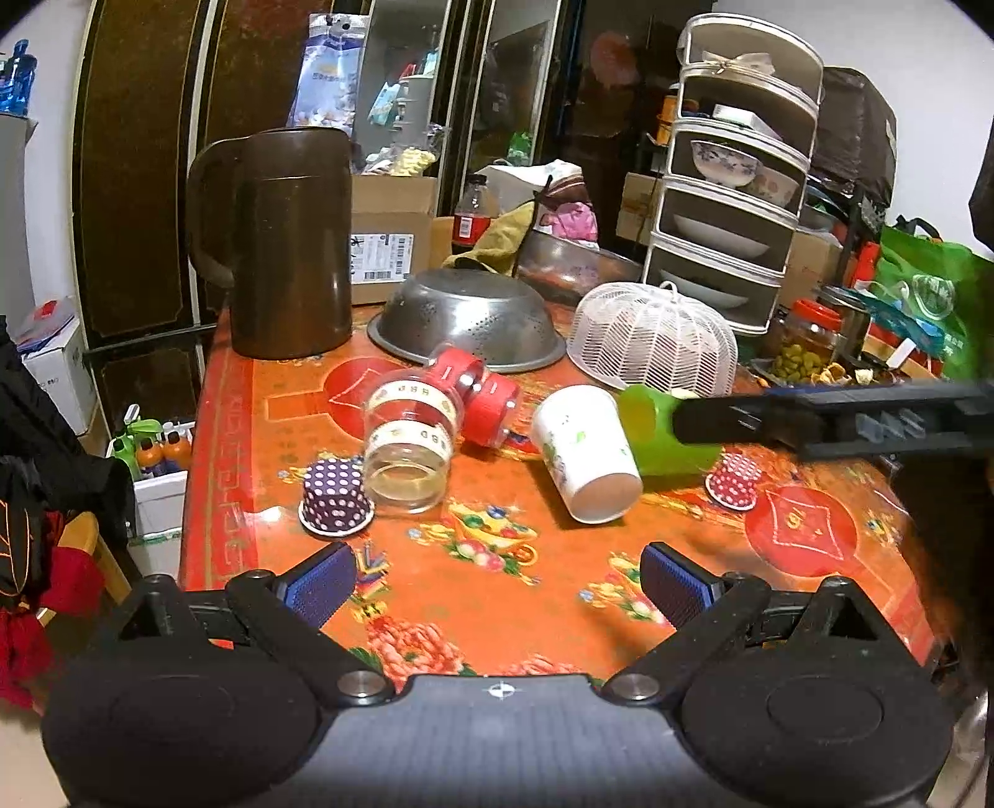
**Would pushing the brown pitcher toward the white paper cup at column 578, row 433 send it rightward in this image?**
Yes.

**Suppose you skip the steel colander except when it is farther from the camera than the white paper cup at column 578, row 433. Do you skip the steel colander?**
No.

**Of the two upright gridlines in a rule-of-thirds overlay, which one, left or right, is closer to the brown pitcher?**
Left.

**Reading the picture like a line of English text, which of the steel colander or the green cup at column 643, row 408 would you reach first?**
The steel colander.

**Does moving the green cup at column 643, row 408 a short way to the left in the image take it farther from the steel colander?**
No.

**For a grab at the centre of this view, which way would the grab be too far relative to the dish rack at column 719, row 242, right or left?**
Left.

